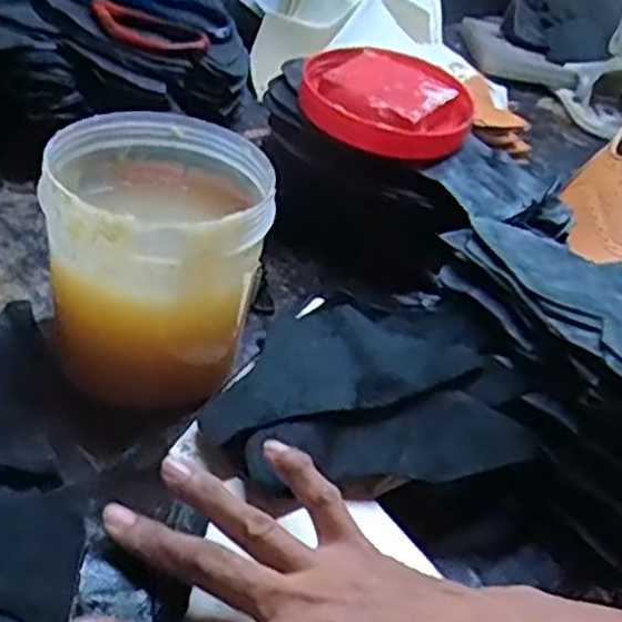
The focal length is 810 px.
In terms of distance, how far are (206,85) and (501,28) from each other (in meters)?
0.57

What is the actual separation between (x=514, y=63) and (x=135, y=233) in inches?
31.18

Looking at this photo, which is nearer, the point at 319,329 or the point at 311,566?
the point at 311,566

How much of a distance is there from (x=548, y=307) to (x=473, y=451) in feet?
0.28

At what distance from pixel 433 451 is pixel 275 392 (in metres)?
0.09

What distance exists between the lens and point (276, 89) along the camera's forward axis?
596 millimetres

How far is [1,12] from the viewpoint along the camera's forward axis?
596 mm

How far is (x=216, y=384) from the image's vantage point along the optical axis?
48.1 centimetres

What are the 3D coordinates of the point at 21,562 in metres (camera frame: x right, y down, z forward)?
(-0.120, 0.105, 0.336)

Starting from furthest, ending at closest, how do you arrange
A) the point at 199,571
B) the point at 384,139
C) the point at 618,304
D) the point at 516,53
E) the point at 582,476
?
the point at 516,53 > the point at 384,139 > the point at 618,304 > the point at 582,476 > the point at 199,571

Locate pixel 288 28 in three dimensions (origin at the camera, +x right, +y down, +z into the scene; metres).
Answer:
(-0.022, -0.282, 0.826)

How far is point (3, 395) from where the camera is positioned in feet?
1.47

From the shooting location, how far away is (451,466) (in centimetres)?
41.0

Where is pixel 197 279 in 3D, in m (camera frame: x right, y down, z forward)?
(-0.056, -0.015, 0.405)

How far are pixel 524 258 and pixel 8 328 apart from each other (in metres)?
0.31

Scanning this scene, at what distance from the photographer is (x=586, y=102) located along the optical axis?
959mm

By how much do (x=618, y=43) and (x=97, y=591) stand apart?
0.84 metres

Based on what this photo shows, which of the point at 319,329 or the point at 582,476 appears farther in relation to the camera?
the point at 319,329

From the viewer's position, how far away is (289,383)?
0.43 meters

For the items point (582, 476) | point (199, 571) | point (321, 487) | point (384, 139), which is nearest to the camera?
point (199, 571)

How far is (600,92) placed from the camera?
0.95 m

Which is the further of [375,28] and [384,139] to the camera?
[375,28]

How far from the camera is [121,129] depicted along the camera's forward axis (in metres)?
0.46
